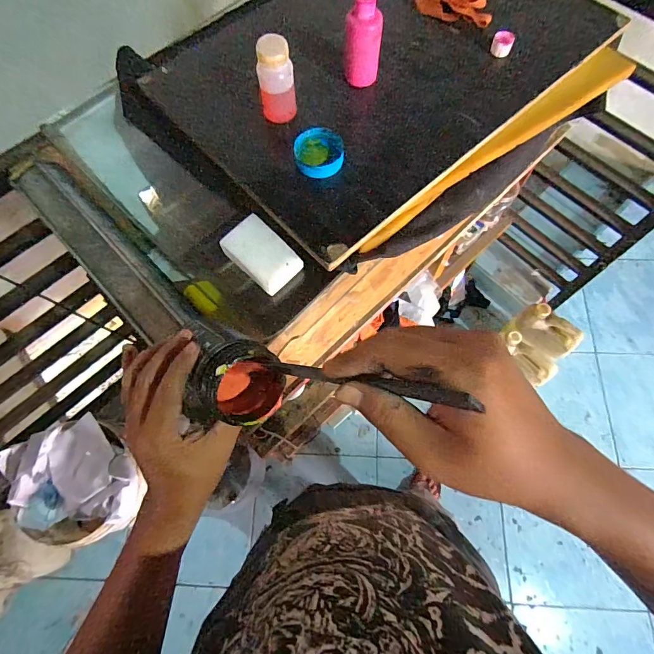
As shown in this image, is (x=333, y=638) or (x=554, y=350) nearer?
(x=333, y=638)

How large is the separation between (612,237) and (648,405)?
65.2 cm

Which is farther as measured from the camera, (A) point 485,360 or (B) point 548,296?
(B) point 548,296

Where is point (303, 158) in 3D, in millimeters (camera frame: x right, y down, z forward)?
(-29, -209, 495)

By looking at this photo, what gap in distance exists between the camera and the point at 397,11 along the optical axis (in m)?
0.581

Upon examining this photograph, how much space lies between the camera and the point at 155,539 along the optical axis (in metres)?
0.309

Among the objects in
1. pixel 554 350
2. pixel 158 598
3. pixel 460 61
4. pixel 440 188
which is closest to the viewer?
pixel 158 598

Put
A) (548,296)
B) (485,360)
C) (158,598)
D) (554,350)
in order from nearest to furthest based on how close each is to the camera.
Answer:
(485,360) < (158,598) < (554,350) < (548,296)

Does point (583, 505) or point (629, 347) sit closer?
point (583, 505)

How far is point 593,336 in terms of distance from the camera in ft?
4.767

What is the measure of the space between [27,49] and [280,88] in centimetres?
143.9

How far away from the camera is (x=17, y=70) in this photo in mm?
1396

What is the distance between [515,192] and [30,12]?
1605 millimetres

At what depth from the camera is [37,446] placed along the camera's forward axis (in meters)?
1.025

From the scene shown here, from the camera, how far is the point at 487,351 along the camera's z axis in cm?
17.6

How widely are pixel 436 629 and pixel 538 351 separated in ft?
3.486

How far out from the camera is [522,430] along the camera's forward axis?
0.611 feet

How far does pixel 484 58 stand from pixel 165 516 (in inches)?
27.33

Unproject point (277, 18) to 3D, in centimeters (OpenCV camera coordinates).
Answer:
(-7.3, -45.1, 58.5)

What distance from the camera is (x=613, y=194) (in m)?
1.076

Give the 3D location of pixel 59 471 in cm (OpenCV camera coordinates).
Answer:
(-72.0, 39.0, 107.9)

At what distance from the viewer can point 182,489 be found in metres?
0.312

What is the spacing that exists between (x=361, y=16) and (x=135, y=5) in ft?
4.250
